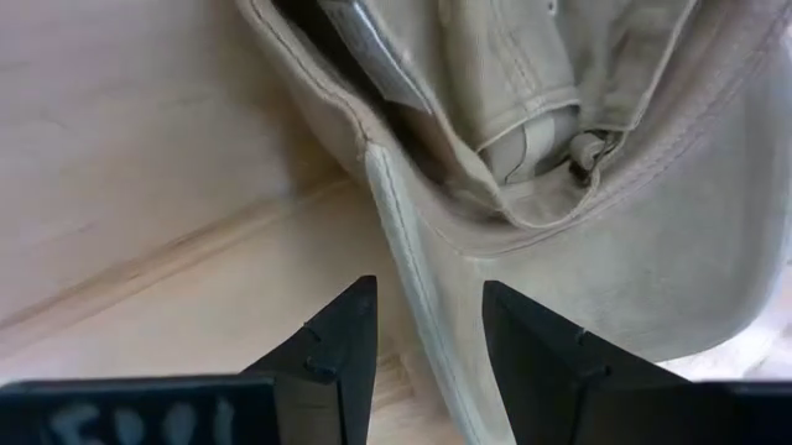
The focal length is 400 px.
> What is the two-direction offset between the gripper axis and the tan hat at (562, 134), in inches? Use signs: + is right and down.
1.9, -1.5
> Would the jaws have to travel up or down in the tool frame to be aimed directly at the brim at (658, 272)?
down
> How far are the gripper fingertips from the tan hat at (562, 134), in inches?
3.1
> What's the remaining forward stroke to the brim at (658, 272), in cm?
5.7
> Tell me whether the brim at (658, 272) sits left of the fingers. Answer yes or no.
no
